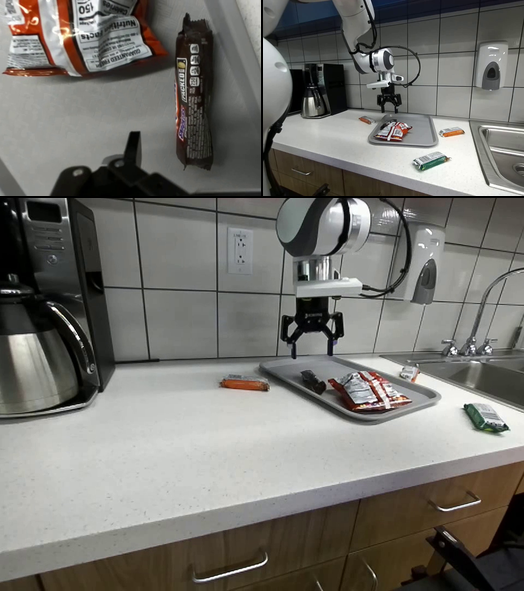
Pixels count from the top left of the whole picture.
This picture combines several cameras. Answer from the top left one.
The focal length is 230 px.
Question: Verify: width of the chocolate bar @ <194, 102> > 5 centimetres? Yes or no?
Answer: No.

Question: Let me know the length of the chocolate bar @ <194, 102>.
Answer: Probably 12.8 centimetres.

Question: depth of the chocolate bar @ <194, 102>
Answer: Estimated at 19.2 centimetres.

